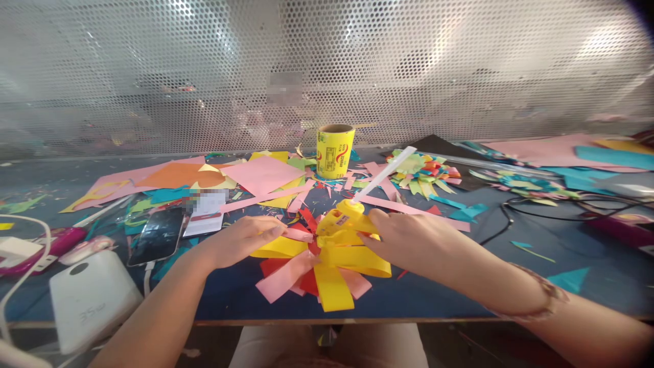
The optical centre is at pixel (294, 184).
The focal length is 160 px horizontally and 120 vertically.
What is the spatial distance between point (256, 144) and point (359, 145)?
418 mm

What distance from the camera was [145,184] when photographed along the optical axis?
1.538ft

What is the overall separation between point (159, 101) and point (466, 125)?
1148 millimetres

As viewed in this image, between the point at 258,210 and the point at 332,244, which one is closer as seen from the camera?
the point at 332,244

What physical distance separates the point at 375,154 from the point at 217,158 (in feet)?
1.916

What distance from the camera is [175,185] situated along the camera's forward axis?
45.8cm

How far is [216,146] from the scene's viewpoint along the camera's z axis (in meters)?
0.666

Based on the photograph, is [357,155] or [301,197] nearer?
[301,197]

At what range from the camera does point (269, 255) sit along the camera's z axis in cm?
23.2

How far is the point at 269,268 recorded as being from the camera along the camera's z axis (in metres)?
0.224

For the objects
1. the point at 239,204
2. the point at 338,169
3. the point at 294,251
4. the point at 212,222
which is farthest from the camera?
the point at 338,169

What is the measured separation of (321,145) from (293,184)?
15.1cm

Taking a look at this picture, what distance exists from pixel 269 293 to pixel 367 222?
0.158 metres

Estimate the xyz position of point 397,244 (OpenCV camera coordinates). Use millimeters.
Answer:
(108, 84, 168)

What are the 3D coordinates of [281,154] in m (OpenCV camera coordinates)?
(-0.047, -0.142, 0.582)

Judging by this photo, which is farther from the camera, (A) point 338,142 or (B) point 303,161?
(B) point 303,161

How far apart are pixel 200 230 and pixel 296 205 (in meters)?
0.205

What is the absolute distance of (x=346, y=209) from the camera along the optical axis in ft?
0.649

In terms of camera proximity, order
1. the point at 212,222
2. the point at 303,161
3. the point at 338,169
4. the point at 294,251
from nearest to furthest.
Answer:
the point at 294,251 < the point at 212,222 < the point at 338,169 < the point at 303,161

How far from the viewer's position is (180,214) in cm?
36.0

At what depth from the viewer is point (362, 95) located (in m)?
0.662

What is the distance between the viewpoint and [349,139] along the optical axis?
35.9 cm

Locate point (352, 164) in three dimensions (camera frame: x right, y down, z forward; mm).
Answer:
(189, -84, 518)
